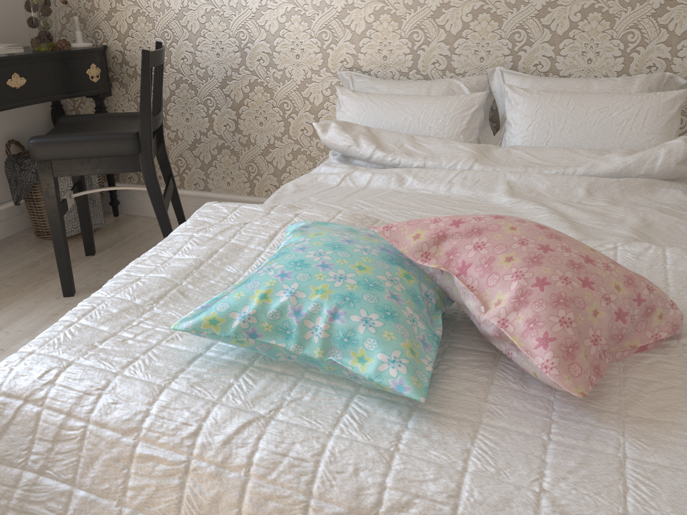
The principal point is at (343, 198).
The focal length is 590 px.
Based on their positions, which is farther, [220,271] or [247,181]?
[247,181]

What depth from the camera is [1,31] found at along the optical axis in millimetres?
2584

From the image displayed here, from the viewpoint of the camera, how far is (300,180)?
176 centimetres

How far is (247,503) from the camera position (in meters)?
0.69

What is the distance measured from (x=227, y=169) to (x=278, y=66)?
543 mm

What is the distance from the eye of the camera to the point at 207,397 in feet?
2.58

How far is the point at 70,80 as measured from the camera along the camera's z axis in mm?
2453

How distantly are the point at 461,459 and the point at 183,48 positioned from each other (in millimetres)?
2298

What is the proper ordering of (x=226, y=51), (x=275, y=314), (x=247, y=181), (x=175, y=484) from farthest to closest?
1. (x=247, y=181)
2. (x=226, y=51)
3. (x=275, y=314)
4. (x=175, y=484)

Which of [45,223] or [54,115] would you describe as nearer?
[45,223]

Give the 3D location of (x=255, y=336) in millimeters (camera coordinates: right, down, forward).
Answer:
(-123, 193, 827)

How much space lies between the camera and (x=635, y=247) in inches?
44.0

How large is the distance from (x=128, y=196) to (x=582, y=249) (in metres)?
2.49

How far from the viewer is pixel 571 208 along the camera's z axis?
4.89 feet

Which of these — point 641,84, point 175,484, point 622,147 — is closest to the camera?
point 175,484

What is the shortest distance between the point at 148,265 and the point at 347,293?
51 centimetres

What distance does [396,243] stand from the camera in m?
0.89

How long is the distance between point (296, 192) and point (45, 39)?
1.53 m

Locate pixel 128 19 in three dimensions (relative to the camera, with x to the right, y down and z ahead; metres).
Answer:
(-0.96, -0.80, 2.63)

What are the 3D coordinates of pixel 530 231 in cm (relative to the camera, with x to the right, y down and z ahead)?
(28, 5, 88)

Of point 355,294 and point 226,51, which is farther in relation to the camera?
point 226,51

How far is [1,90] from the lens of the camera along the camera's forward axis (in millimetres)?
2184

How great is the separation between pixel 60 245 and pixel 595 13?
6.62ft
